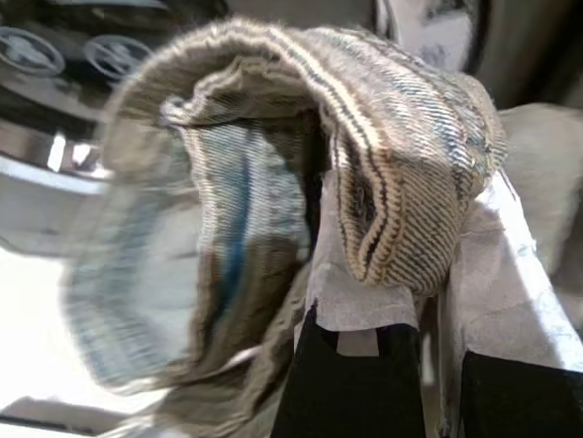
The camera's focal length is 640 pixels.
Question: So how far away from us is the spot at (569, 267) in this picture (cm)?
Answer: 87.9

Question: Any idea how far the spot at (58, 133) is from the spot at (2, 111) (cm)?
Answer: 5.2

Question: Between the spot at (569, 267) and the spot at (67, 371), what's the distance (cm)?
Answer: 73.1

